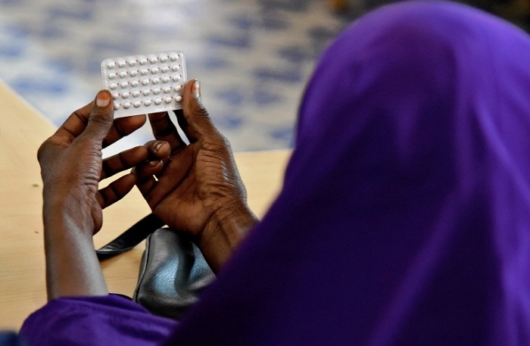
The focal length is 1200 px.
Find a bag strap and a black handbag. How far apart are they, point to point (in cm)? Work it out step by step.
Bag strap: pixel (130, 237), depth ≈ 136.1 cm
Black handbag: pixel (163, 266), depth ≈ 128.1 cm
Difference in the image plane ≈ 5.2 cm
Depth difference = 136.1 - 128.1 = 8.0 cm
Total distance = √(difference in the image plane² + depth difference²) = √(5.2² + 8.0²) = 9.5 cm
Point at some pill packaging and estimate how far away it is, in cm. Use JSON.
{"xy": [144, 82], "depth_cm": 129.6}
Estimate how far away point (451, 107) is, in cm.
89.2
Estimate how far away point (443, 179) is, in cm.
89.6
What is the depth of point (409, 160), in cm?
89.7
